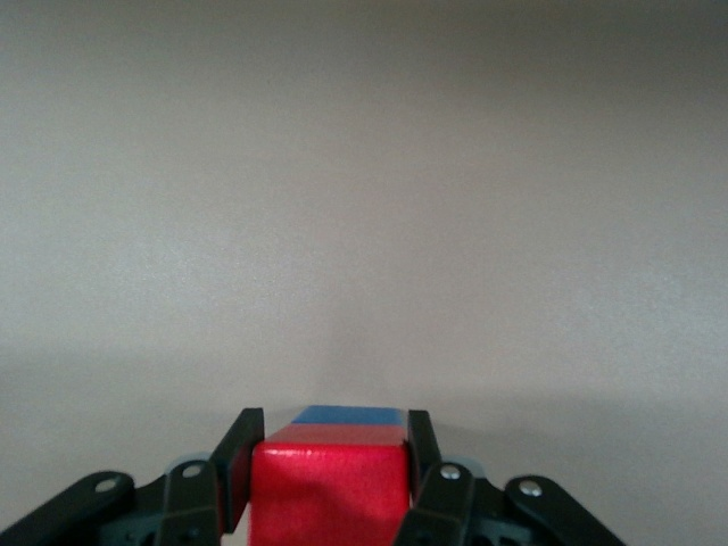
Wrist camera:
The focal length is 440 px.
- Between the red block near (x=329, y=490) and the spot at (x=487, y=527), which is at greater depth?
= red block near (x=329, y=490)
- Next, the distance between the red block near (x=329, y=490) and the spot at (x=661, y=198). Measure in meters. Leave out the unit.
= 0.230
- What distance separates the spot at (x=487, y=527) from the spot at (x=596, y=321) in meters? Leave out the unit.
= 0.163
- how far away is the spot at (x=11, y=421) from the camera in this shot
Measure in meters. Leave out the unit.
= 0.240
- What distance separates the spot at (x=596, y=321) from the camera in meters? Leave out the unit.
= 0.233
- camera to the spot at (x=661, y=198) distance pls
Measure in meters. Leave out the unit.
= 0.240
